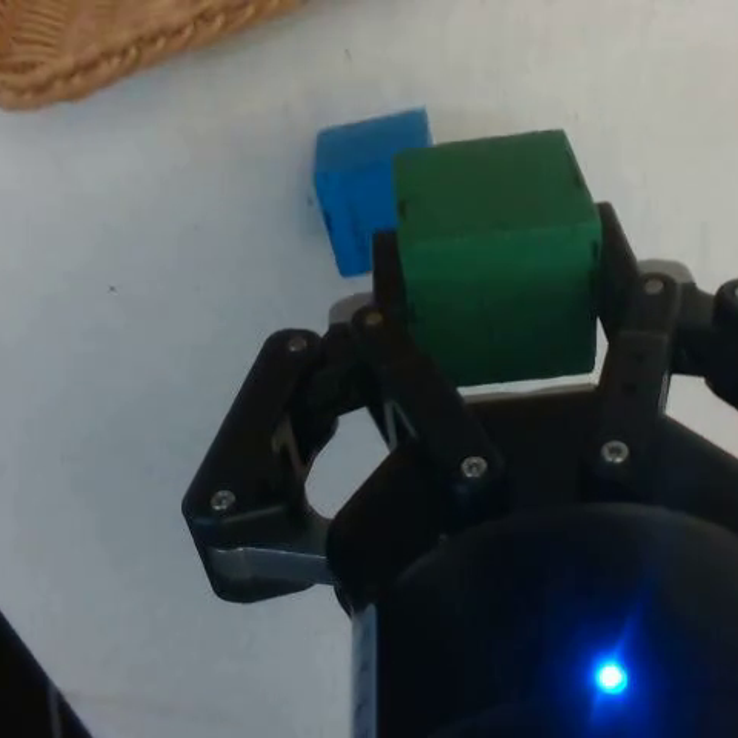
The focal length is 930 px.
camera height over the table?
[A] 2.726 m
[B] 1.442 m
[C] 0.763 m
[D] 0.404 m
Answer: [D]
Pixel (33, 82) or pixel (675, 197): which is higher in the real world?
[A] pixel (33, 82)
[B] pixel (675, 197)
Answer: [A]
